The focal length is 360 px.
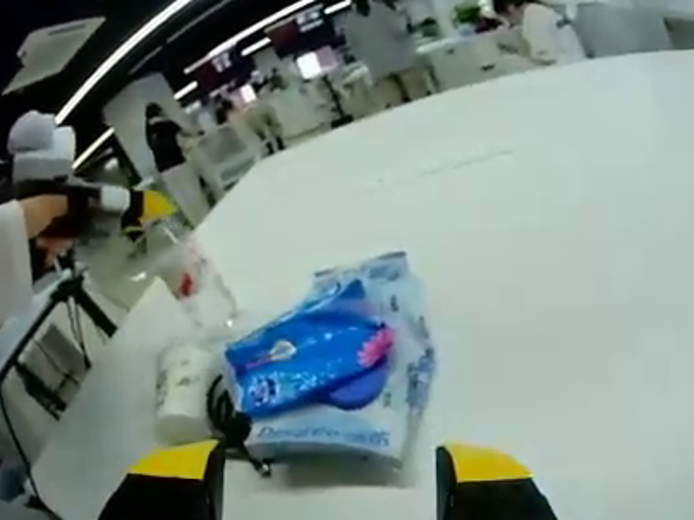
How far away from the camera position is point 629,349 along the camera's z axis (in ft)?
0.637

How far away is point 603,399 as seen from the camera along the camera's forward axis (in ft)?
0.586

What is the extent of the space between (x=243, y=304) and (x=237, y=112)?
3.041 metres

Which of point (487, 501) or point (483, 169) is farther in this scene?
point (483, 169)

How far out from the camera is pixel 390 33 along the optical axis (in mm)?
2540

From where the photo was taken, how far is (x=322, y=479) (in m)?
0.220

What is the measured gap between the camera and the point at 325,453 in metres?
0.237

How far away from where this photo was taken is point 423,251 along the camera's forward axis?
0.398 metres

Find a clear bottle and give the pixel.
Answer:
[198,285]

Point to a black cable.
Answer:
[229,426]

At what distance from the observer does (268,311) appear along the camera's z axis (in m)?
0.426

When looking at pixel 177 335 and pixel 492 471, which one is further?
pixel 177 335

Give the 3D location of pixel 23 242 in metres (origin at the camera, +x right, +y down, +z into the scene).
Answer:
(-0.263, -0.018, 0.209)

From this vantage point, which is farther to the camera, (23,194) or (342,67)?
(342,67)

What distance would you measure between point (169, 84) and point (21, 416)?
15.140ft

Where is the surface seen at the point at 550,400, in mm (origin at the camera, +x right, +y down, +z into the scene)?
(136, 90, 199)

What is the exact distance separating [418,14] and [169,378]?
20.802ft

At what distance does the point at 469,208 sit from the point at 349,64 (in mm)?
3454

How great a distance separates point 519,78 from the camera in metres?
0.878
